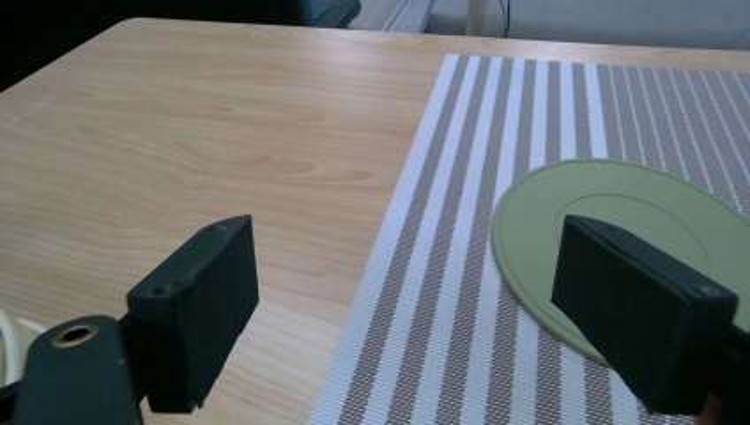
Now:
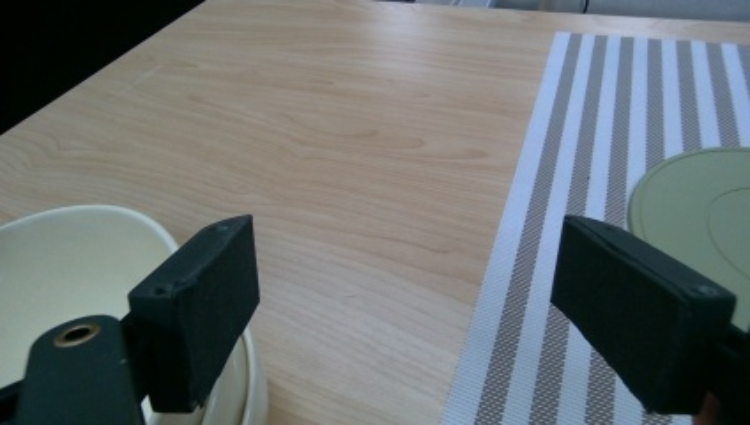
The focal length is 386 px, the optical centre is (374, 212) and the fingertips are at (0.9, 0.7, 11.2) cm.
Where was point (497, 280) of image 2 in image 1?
[367, 299]
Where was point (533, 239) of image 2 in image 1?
[404, 256]
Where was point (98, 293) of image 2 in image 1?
out of view
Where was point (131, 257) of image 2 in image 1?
out of view
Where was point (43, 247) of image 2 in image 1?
out of view
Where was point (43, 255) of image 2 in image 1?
out of view
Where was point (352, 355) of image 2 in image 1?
[220, 386]
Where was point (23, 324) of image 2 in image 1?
out of view
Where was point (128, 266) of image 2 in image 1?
out of view
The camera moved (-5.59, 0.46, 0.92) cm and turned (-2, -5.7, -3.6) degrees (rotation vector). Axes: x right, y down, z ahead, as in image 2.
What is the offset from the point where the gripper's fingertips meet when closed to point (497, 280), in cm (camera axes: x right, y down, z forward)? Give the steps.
Same point in image 1: (367, 299)
Lens distortion: small
Corrected for the turn = (367, 299) rotated by (2, 5.7, 3.6) degrees = (400, 286)
Disparity in x = 400 - 497 = -97 px
Pixels from centre = 400 - 374 = 26 px
Depth = (focal length · move right - pixels from centre · move ahead) / disparity = (386 · (-5.59) - 26 · 0.92) / (-97) = (-2157.74 - 23.92) / (-97) = -2181.66 / (-97) = 22.5 cm
Right of the camera = (x - centre x) · depth / focal length = (497 - 374) · 22.5 / 386 = 7.2 cm
Down from the camera = (y - centre y) · depth / focal length = (280 - 212) · 22.5 / 386 = 4.0 cm
From the fingertips = (right, down, depth) - fingertips = (7.2, 4.0, 22.5) - (0.9, 0.7, 11.2) = (6.3, 3.3, 11.3) cm
Is that point where the fingertips would close? no
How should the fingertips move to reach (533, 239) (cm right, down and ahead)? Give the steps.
Same point in image 1: (404, 256)
Lens distortion: small
Corrected for the turn = (404, 256) rotated by (2, 5.7, 3.6) degrees = (440, 246)
Disparity in x = 440 - 533 = -93 px
Pixels from centre = 440 - 374 = 66 px
Depth = (focal length · move right - pixels from centre · move ahead) / disparity = (386 · (-5.59) - 66 · 0.92) / (-93) = (-2157.74 - 60.72) / (-93) = -2218.46 / (-93) = 23.9 cm
Right of the camera = (x - centre x) · depth / focal length = (533 - 374) · 23.9 / 386 = 9.8 cm
Down from the camera = (y - centre y) · depth / focal length = (239 - 212) · 23.9 / 386 = 1.7 cm
From the fingertips = (right, down, depth) - fingertips = (9.8, 1.7, 23.9) - (0.9, 0.7, 11.2) = (8.9, 1.0, 12.7) cm
Is that point where the fingertips would close? no
